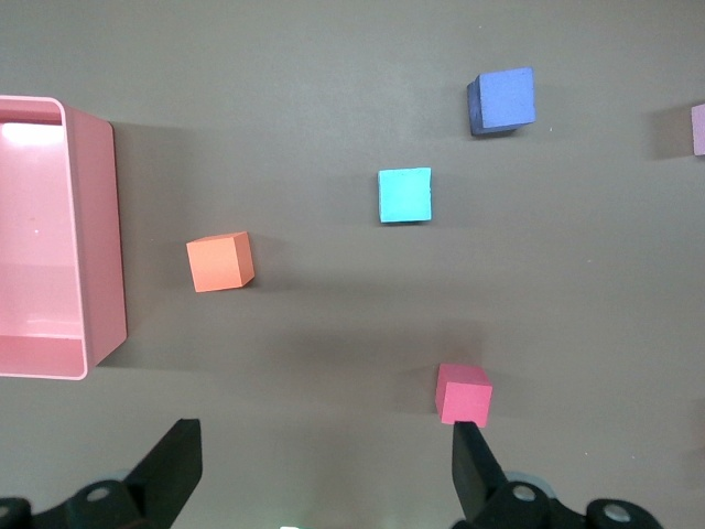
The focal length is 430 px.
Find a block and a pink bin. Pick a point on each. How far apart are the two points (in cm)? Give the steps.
Block: pixel (218, 258), depth ~ 51.7 cm
Pink bin: pixel (62, 292), depth ~ 59.0 cm
Gap in the image plane ~ 24.7 cm
Depth gap = 59.0 - 51.7 = 7.3 cm
Distance = sqrt(gap in the image plane**2 + depth gap**2) = sqrt(24.7**2 + 7.3**2) = 25.8 cm
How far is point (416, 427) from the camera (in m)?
0.617
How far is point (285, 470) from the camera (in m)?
0.638
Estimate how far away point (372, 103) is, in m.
0.532
